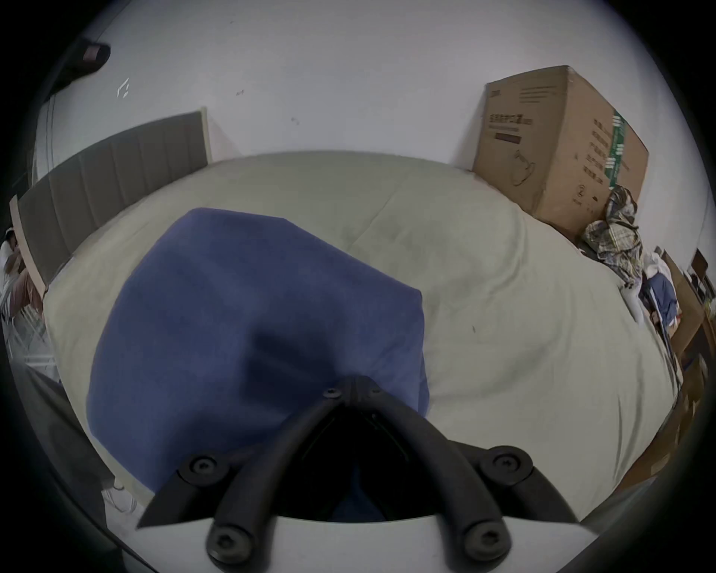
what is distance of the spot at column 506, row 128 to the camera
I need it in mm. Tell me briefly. That's 536 mm.
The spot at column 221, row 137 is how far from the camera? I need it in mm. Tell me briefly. 885 mm from the camera.
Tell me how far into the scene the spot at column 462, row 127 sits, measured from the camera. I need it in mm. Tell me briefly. Around 745 mm.
